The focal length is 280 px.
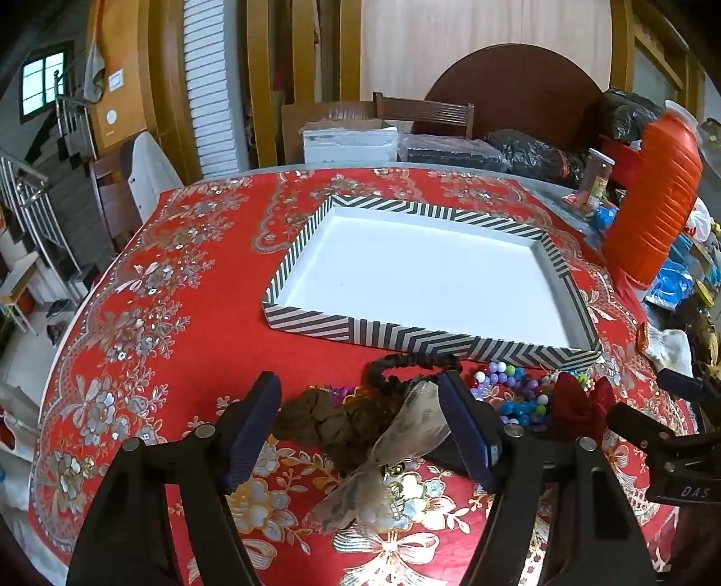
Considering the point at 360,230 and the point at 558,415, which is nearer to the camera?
the point at 558,415

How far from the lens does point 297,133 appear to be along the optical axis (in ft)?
2.915

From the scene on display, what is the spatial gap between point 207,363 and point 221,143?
1.086 m

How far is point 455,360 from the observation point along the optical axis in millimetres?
222

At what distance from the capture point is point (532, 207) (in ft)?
1.595

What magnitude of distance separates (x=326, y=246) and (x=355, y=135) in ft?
1.507

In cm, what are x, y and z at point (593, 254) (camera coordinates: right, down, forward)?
(40.6, -8.4, 35.2)

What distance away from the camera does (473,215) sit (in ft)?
1.212

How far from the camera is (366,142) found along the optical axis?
2.110 feet

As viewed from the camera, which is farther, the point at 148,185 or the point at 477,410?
the point at 148,185

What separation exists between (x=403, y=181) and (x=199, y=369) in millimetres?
494

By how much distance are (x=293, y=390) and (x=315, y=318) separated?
0.204 feet

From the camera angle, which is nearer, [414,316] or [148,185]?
[414,316]

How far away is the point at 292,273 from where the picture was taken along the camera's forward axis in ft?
0.944

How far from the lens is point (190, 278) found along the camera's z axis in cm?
30.8

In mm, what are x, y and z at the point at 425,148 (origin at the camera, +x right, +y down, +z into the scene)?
(173, -417, 650)

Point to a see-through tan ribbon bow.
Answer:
(397, 455)

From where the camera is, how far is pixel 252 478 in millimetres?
158
